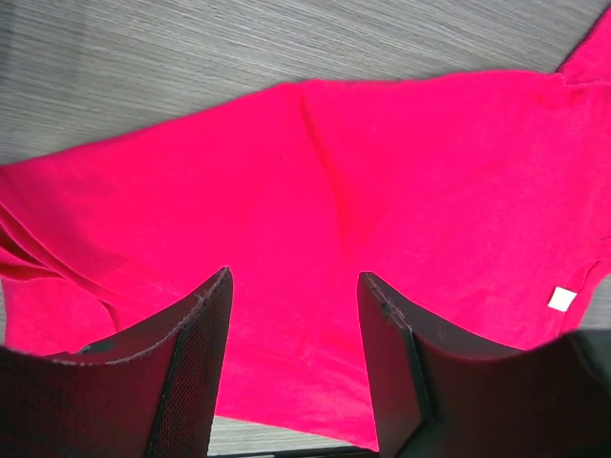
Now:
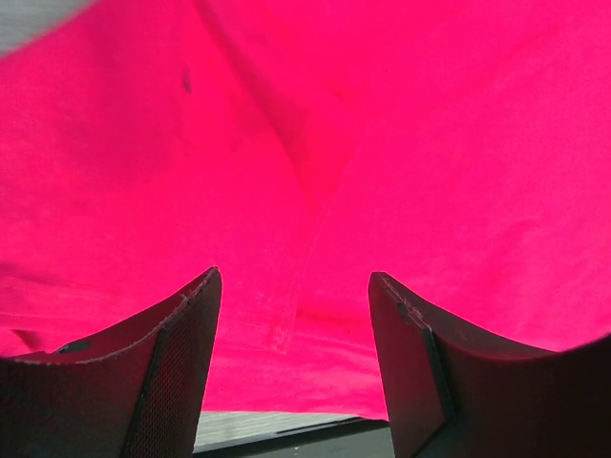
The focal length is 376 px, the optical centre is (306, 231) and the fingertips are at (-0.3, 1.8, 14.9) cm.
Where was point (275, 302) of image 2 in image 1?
[306, 323]
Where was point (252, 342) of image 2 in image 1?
[286, 352]
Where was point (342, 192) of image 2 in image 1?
[366, 246]
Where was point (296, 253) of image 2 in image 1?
[327, 286]
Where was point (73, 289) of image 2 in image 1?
[167, 285]
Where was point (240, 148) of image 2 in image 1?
[306, 202]
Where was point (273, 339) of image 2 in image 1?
[302, 351]
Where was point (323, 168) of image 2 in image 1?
[357, 226]
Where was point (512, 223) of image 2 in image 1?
[475, 290]
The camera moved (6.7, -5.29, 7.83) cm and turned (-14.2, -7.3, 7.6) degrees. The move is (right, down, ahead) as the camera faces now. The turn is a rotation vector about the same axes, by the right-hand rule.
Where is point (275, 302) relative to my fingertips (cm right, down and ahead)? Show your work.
In image 1: (306, 323)
Lens distortion: small
Without the rotation = (306, 323) rotated by (14.2, 7.3, -7.6) degrees = (359, 225)
Disparity in x = 359 - 275 = 84 px
Pixels from centre = 359 - 306 = 53 px
Depth = (focal length * move right - pixels from centre * move ahead) / disparity = (376 * 6.7 - 53 * 7.83) / 84 = (2519.2 - 414.99) / 84 = 2104.21 / 84 = 25.1 cm
Right of the camera = (x - centre x) * depth / focal length = (275 - 306) * 25.1 / 376 = -2.1 cm
Down from the camera = (y - centre y) * depth / focal length = (302 - 231) * 25.1 / 376 = 4.7 cm
Offset = (right, down, depth) - fingertips = (-2.1, 4.7, 25.1) - (-0.3, 1.8, 14.9) = (-1.8, 2.9, 10.2) cm
Between the fingers? no
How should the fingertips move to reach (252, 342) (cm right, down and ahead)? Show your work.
In image 1: (286, 352)
Lens distortion: small
Without the rotation = (286, 352) rotated by (14.2, 7.3, -7.6) degrees = (343, 254)
Disparity in x = 343 - 252 = 91 px
Pixels from centre = 343 - 306 = 37 px
Depth = (focal length * move right - pixels from centre * move ahead) / disparity = (376 * 6.7 - 37 * 7.83) / 91 = (2519.2 - 289.71) / 91 = 2229.49 / 91 = 24.5 cm
Right of the camera = (x - centre x) * depth / focal length = (252 - 306) * 24.5 / 376 = -3.5 cm
Down from the camera = (y - centre y) * depth / focal length = (342 - 231) * 24.5 / 376 = 7.2 cm
Offset = (right, down, depth) - fingertips = (-3.5, 7.2, 24.5) - (-0.3, 1.8, 14.9) = (-3.2, 5.4, 9.6) cm
Between the fingers? no
